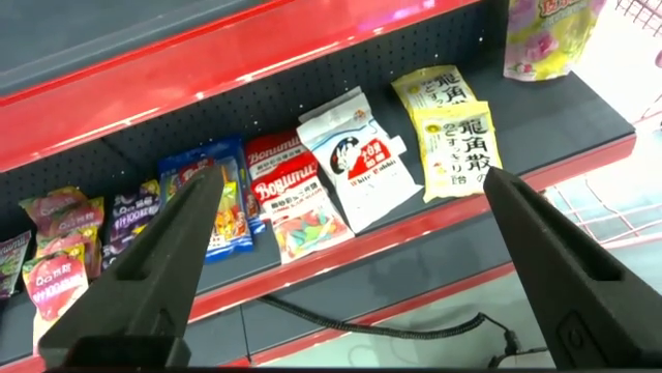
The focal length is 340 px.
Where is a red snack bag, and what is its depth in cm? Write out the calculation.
Pixel: (311, 228)
Edge pixels: (281, 163), (318, 250)
Apparent size = √((318 − 281)² + (250 − 163)²) = 95 px
Real size ≈ 16.9 cm
Distance from the camera = focal length × real size / apparent size = 340 × 16.9 / 95 = 60.5 cm
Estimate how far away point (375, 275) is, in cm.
93.3
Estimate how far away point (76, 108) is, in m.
0.213
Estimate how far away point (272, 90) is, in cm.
64.0
